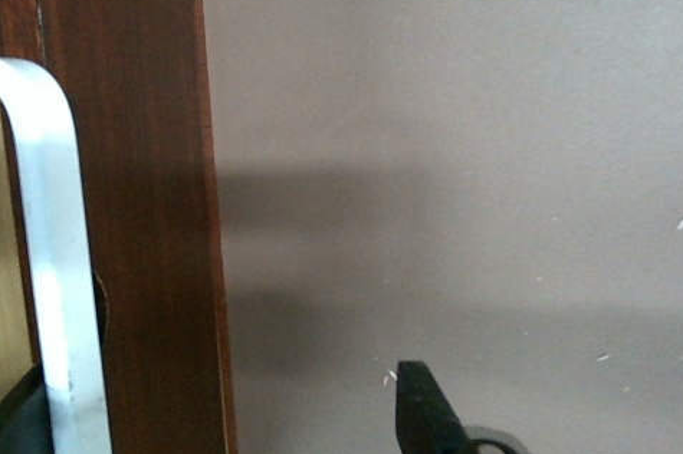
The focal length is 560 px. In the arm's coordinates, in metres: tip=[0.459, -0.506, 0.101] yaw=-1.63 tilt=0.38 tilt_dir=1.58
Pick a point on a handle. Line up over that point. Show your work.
Handle: pixel (30, 95)
Spot straight below the gripper: (334, 282)
Error right in the picture ≈ -0.020 m
Error up in the picture ≈ 0.086 m
Picture right, in the arm's axes = (cos(yaw), sin(yaw)) = (cos(-1.63), sin(-1.63)) = (-0.059, -0.998)
Picture up, in the arm's axes = (-sin(yaw), cos(yaw)) = (0.998, -0.059)
Move = error right · picture right + error up · picture up = -0.020 · (-0.059, -0.998) + 0.086 · (0.998, -0.059) = (0.087, 0.015) m
New position = tip + move = (0.459, -0.506) + (0.087, 0.015) = (0.546, -0.491) m
Distance to move = √(0.087² + 0.015²) = 0.088 m
Already lined up (within 0.02 m)? 0.088 ≥ 0.02, so no
